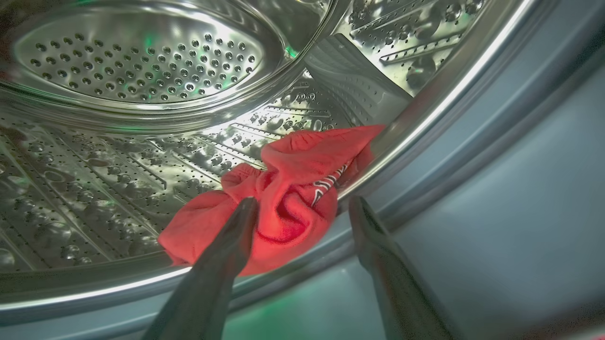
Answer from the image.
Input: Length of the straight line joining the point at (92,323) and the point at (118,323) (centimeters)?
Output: 1.4 cm
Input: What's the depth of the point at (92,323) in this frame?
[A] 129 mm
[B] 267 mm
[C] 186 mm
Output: A
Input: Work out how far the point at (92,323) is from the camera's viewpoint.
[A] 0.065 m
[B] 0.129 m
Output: B
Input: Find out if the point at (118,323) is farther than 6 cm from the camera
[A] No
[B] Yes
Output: B
